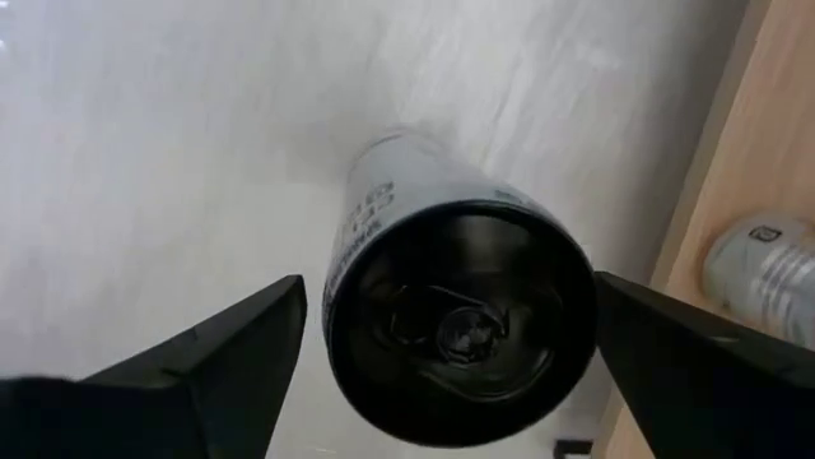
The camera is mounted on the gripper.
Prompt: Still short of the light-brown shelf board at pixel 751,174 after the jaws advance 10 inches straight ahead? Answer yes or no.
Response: no

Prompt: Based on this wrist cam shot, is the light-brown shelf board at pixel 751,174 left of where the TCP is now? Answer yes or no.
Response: no

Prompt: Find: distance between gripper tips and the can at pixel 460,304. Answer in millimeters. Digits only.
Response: 21

